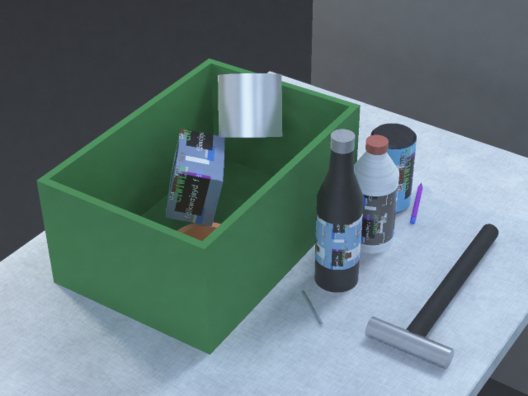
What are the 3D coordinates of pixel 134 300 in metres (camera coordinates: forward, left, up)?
(1.304, 0.167, -0.132)

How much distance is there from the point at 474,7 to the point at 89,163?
2.479 ft

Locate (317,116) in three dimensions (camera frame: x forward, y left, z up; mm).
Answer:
(1471, -77, 118)

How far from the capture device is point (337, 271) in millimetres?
1345

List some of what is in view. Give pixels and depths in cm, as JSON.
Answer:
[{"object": "hammer", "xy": [434, 308], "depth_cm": 130.4}]

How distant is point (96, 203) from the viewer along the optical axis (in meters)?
1.25

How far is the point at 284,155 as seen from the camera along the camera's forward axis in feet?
5.07

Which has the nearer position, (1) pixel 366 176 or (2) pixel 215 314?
(2) pixel 215 314

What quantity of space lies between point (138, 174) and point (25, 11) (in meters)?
2.31

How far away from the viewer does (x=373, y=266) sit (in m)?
1.41

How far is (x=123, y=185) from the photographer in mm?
1436

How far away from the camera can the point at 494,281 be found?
138.2cm

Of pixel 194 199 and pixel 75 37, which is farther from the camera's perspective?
pixel 75 37

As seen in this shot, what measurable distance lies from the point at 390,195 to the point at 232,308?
27.3 centimetres

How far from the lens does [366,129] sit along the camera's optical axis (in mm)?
1695

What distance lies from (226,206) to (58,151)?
4.738ft

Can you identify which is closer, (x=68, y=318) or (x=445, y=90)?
(x=68, y=318)

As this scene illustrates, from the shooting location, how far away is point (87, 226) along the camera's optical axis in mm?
1276
